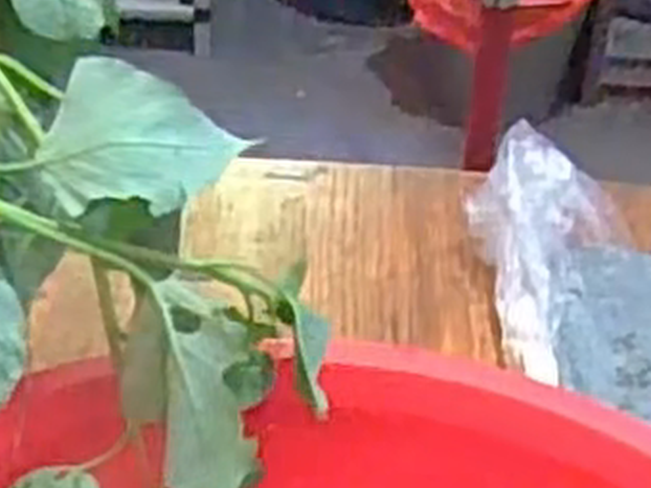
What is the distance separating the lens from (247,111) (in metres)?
2.005

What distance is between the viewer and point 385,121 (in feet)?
6.472

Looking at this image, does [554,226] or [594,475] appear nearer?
[594,475]

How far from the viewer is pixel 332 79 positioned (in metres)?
2.055

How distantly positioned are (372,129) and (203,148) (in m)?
1.560

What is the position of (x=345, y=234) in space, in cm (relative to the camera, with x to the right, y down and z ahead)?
(1.2, -0.6, 78.6)

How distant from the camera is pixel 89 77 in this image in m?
0.423

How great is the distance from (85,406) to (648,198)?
493 mm

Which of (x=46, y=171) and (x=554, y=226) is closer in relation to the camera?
(x=46, y=171)

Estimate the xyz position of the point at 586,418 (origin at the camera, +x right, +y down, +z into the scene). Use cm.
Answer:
(9.1, 6.0, 44.0)

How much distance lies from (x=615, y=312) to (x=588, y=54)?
1.330 metres

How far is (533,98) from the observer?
6.253ft

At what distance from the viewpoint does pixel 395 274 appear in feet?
2.469

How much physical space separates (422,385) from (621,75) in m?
1.624

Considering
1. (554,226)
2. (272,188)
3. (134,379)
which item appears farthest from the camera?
(272,188)

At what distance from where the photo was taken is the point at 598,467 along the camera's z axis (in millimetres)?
437

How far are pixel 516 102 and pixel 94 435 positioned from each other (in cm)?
151.8

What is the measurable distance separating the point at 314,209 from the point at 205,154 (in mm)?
385

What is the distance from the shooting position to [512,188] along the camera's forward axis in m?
0.716

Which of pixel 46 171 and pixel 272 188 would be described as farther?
pixel 272 188

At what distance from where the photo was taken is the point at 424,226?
79.3cm

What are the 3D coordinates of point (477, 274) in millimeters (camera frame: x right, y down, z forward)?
(89, 18, 753)

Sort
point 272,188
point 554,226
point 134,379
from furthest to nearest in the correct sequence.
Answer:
point 272,188 > point 554,226 > point 134,379
